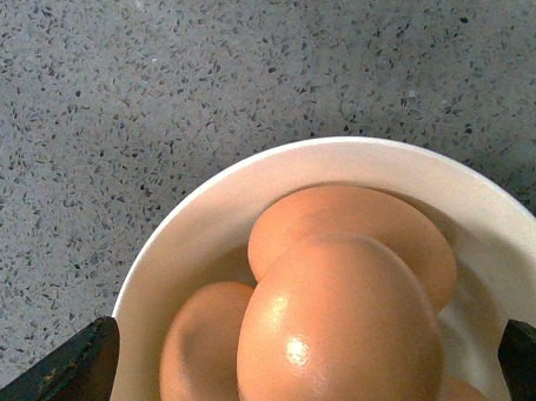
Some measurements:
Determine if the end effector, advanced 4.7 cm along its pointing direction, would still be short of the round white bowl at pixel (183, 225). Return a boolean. false
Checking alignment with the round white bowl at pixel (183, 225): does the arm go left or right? I'm going with left.
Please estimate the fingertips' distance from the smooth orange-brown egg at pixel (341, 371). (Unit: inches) About 0.7 in.
